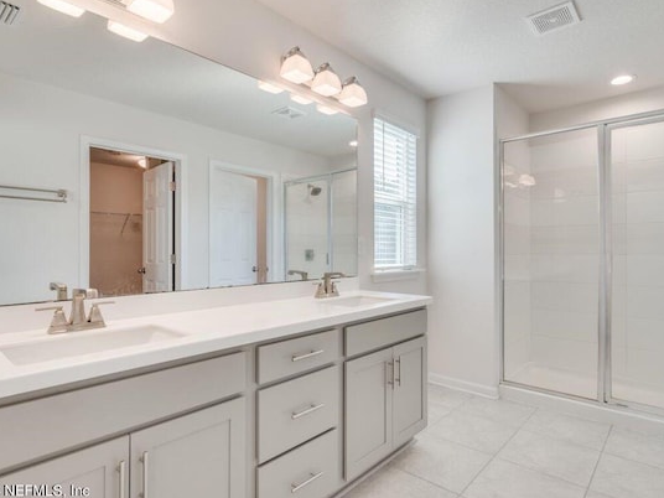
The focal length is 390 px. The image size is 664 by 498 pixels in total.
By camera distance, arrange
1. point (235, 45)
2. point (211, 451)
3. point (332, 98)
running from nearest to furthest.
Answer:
point (211, 451) → point (235, 45) → point (332, 98)

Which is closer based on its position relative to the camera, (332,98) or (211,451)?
(211,451)

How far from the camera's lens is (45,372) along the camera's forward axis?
90cm

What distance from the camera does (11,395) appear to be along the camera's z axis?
2.87ft

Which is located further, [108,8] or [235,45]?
[235,45]

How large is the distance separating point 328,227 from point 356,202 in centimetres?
30

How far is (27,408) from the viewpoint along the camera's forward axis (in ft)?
2.96

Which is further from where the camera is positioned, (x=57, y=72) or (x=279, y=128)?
(x=279, y=128)

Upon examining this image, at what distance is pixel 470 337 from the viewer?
3.01m

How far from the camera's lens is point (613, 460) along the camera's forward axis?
200cm

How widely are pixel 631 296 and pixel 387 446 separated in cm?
225

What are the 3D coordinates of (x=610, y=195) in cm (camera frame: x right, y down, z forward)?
(196, -38, 266)

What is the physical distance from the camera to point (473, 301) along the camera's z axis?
2.97 m

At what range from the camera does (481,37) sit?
2275 millimetres

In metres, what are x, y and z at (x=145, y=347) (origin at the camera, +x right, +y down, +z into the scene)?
(-0.51, 0.27, 1.09)

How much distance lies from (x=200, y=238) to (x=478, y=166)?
7.07 feet

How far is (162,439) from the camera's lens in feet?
3.63

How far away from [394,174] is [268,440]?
2101 mm

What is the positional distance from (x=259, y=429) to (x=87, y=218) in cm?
98

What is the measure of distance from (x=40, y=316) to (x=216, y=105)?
3.70ft

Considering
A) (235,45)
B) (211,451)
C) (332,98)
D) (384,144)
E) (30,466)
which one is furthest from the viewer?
(384,144)

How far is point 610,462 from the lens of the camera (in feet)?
6.49

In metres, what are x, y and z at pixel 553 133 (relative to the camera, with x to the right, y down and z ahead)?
(1.64, -0.86, 2.81)
